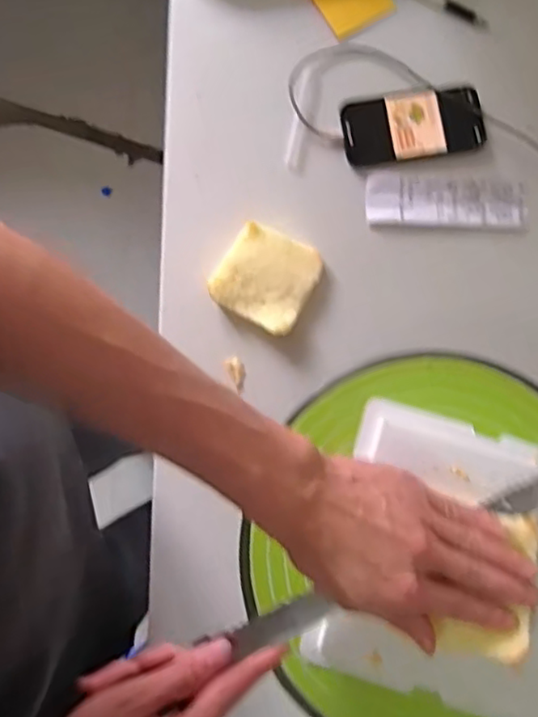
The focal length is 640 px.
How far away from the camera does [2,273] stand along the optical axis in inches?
11.82

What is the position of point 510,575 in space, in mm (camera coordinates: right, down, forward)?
(164, 142, 437)

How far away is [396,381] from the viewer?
50.3cm

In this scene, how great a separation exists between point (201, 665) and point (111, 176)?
4.071 ft

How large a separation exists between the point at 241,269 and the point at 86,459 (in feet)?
0.718

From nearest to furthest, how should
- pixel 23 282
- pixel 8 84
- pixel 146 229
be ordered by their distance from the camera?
1. pixel 23 282
2. pixel 146 229
3. pixel 8 84

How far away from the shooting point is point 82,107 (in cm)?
171.2

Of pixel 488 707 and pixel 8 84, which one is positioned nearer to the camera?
pixel 488 707

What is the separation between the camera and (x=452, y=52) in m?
0.639

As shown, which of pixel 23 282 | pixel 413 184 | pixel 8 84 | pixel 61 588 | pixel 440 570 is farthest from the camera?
pixel 8 84

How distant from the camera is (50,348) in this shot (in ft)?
1.085

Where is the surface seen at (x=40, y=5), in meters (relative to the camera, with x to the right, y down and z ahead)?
(-0.644, -1.004, 1.746)

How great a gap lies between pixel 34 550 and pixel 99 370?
0.182 metres

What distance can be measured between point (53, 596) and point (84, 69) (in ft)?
5.405

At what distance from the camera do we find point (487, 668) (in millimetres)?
474

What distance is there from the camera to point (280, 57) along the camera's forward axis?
66.7cm

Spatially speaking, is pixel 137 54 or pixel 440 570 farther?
pixel 137 54

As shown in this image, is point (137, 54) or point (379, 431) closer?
point (379, 431)

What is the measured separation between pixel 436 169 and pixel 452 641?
16.80 inches

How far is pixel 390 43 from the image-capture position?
2.101 ft

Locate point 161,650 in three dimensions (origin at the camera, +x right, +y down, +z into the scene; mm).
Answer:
(-69, 193, 477)

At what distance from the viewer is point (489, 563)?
1.433ft

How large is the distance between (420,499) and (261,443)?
0.130 metres
